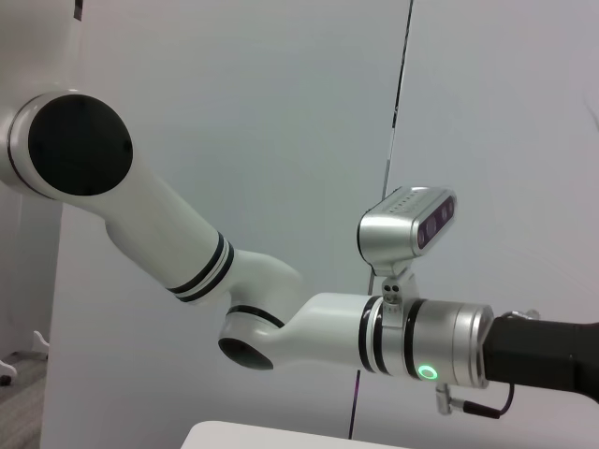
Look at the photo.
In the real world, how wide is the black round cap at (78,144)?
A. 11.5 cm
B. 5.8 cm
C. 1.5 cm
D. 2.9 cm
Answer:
B. 5.8 cm
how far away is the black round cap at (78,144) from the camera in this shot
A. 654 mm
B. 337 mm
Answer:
B. 337 mm
